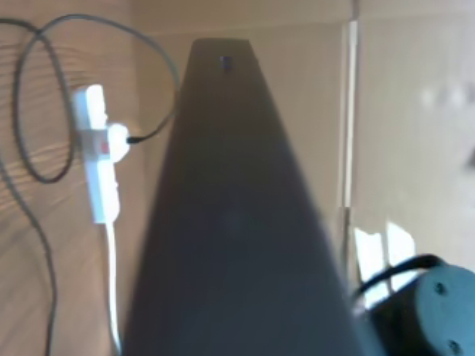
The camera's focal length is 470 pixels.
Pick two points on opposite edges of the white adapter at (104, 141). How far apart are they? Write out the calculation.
Real size ≈ 20.5 cm
Edges: (94, 84), (117, 214)
Apparent size = √((117 − 94)² + (214 − 84)²) = 132 px
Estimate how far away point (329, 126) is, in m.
0.969
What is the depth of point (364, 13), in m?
0.899
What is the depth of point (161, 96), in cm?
99.2
